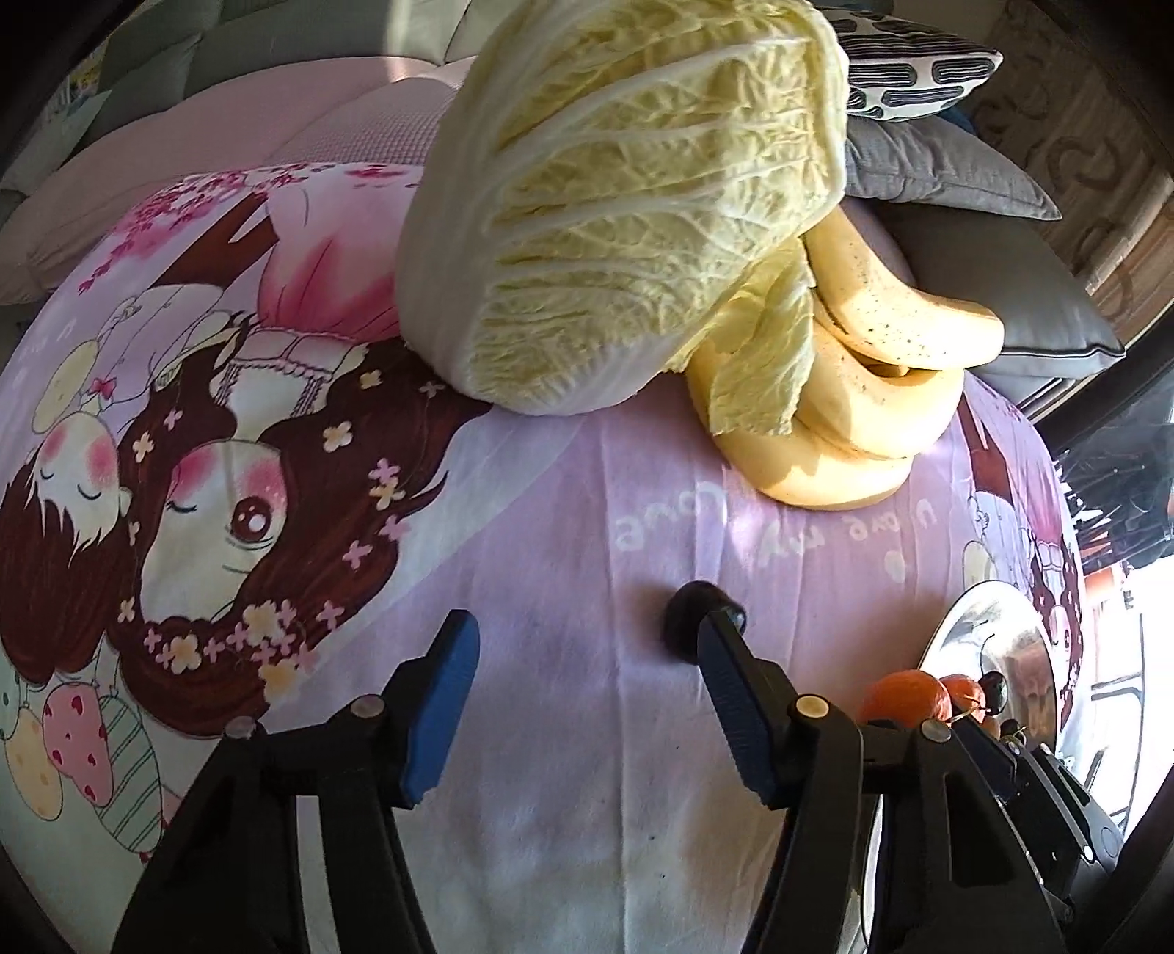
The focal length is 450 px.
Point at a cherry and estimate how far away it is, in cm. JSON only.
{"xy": [687, 617], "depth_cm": 15.0}
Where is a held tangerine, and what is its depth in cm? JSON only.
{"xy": [903, 694], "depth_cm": 11.2}
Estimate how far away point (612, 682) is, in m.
0.15
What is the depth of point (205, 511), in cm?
13.6
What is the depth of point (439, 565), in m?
0.15
